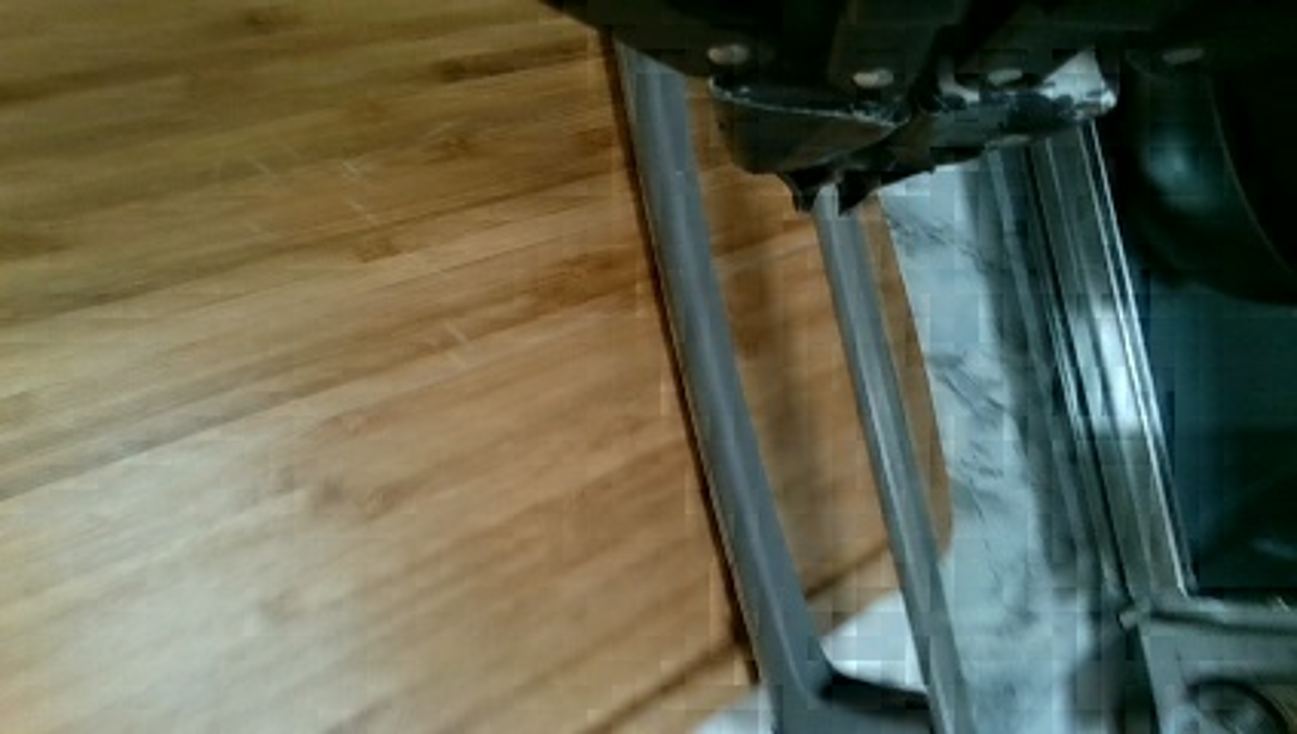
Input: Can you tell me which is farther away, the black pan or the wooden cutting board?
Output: the black pan
